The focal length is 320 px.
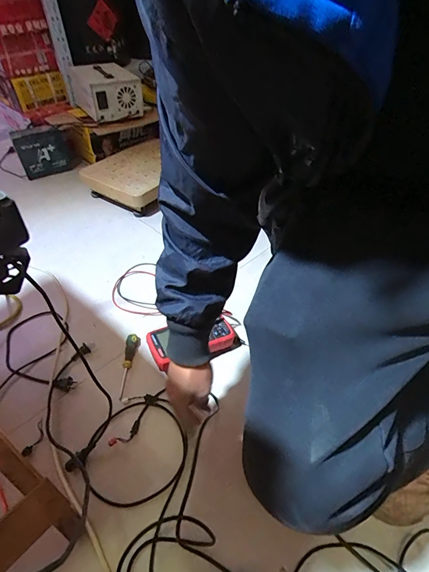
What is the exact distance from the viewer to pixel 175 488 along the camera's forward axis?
0.551 meters

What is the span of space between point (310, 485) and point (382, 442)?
0.079 metres

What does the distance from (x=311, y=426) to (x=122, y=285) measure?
718 millimetres

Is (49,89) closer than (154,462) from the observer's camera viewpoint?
No

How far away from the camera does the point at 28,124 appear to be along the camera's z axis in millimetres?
1323

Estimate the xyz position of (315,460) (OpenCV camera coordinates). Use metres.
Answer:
(0.088, 0.152, 0.280)

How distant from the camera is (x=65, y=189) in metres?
1.269

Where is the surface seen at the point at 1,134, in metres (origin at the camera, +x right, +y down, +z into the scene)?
(-1.059, -0.750, 1.601)

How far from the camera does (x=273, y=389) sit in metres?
0.312

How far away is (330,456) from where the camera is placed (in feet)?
0.927

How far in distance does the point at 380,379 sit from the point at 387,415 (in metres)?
0.035

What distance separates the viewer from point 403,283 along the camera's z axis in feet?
0.980

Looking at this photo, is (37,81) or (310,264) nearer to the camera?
(310,264)

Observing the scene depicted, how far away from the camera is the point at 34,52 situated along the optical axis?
122.0cm

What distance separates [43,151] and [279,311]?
135.7 cm

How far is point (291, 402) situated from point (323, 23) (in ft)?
0.917

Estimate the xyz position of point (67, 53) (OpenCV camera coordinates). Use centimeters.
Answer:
(-59.0, -93.0, 129.0)

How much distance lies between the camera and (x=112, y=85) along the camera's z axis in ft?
3.832

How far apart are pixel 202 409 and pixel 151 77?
1.384 meters

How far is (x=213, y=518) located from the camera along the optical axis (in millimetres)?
531

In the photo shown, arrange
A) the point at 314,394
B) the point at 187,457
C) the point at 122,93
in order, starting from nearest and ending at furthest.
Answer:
1. the point at 314,394
2. the point at 187,457
3. the point at 122,93

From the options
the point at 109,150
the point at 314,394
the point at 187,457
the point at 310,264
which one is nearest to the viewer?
the point at 314,394

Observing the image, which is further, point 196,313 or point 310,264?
point 196,313
